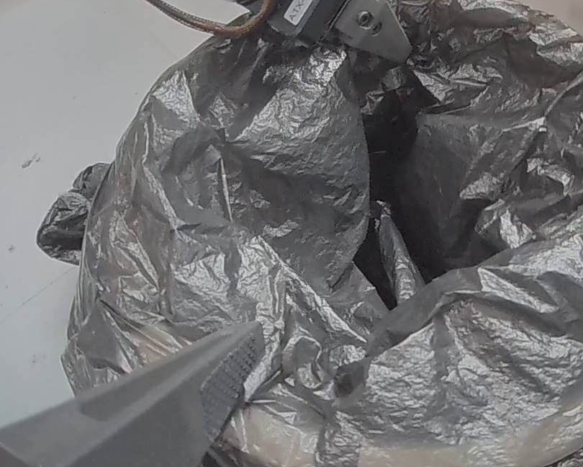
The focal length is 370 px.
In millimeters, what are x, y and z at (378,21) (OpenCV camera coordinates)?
(36, -98, 152)

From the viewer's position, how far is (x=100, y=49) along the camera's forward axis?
1.994 feet

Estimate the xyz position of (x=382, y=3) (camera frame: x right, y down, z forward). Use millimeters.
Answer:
(36, -102, 144)

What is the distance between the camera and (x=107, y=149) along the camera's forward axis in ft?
1.572

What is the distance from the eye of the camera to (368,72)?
204 millimetres

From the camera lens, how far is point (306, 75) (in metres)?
0.170

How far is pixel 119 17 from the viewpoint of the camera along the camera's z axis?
0.667 meters

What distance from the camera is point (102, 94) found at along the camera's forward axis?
1.768 ft

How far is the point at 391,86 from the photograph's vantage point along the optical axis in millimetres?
218

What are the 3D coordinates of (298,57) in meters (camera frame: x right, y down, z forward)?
(0.000, -0.083, 0.170)

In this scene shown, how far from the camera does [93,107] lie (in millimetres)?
526

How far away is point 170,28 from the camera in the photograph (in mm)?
634
